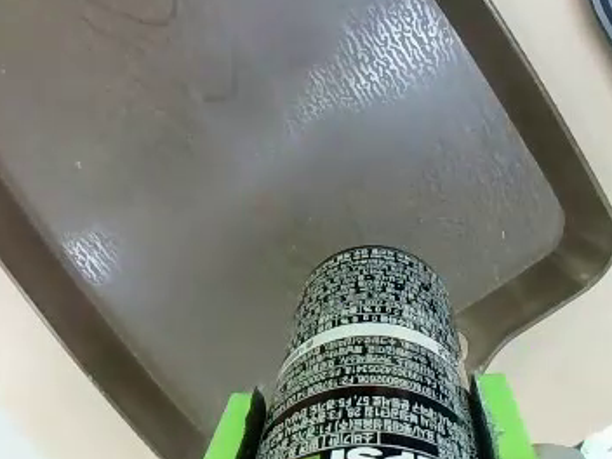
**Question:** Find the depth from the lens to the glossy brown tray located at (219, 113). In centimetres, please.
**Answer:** Approx. 31.8 cm

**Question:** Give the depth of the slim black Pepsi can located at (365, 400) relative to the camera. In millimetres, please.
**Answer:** Approx. 114 mm

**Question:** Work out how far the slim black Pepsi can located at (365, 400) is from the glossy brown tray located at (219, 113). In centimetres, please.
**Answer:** Approx. 23.0 cm

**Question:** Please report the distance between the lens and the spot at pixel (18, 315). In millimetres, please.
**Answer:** Approx. 363 mm

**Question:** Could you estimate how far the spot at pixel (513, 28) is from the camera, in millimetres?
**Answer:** Approx. 297 mm

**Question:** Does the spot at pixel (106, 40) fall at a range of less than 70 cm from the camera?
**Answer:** Yes

